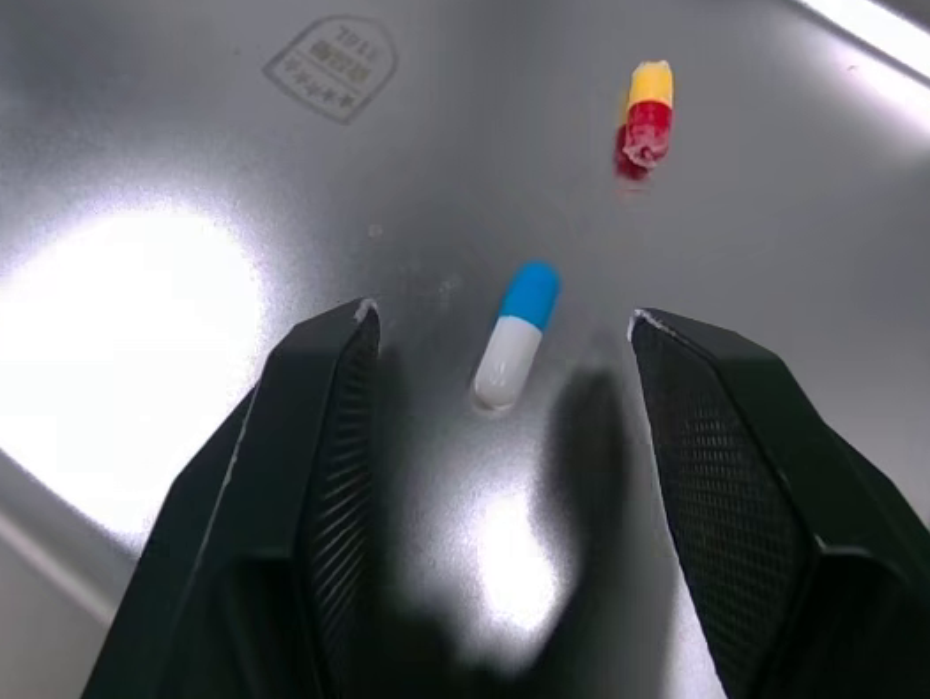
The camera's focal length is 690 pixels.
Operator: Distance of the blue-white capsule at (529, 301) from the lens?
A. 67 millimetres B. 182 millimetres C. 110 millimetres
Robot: C.
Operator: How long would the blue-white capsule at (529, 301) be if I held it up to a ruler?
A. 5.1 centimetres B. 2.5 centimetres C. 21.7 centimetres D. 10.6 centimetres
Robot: B.
